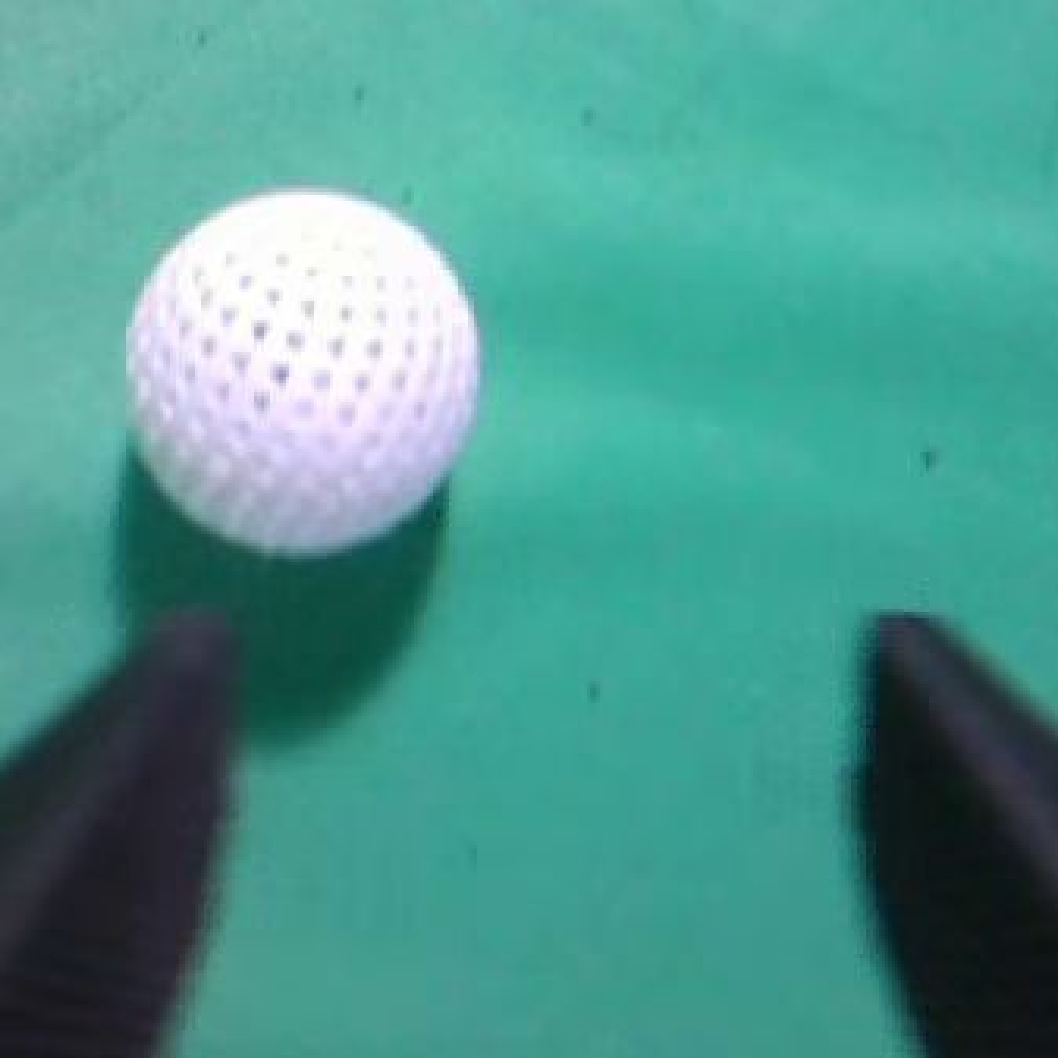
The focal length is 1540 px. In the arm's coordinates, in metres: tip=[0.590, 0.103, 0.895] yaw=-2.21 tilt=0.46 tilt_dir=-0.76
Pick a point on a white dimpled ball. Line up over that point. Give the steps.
White dimpled ball: pixel (299, 353)
Going straight down, the gripper lands at: (512, 629)
Error right in the image: about -0.023 m
Error up in the image: about 0.031 m
Image right, in the arm's axes = (cos(yaw), sin(yaw)) = (cos(-2.21), sin(-2.21)) = (-0.597, -0.803)
Image up, in the arm's axes = (-sin(yaw), cos(yaw)) = (0.803, -0.597)
Move = error right * image right + error up * image up = -0.023 * (-0.597, -0.803) + 0.031 * (0.803, -0.597) = (0.039, 0.000) m
Target = tip + move = (0.590, 0.103) + (0.039, 0.000) = (0.629, 0.103) m
Length of the move = sqrt(0.039^2 + 0.000^2) = 0.039 m
Lined up before the move (within 0.02 m)? 0.039 >= 0.02, so no
